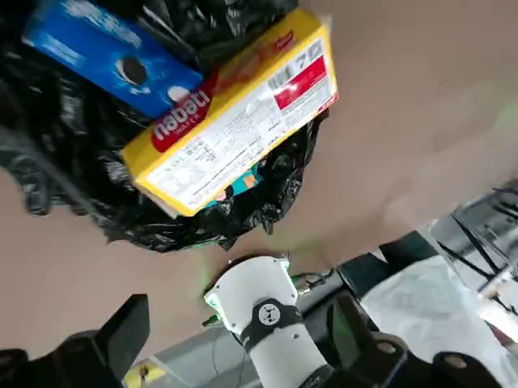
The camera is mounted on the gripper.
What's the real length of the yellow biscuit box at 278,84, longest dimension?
201 mm or so.
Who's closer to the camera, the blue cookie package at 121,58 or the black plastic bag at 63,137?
The nearer one is the blue cookie package.
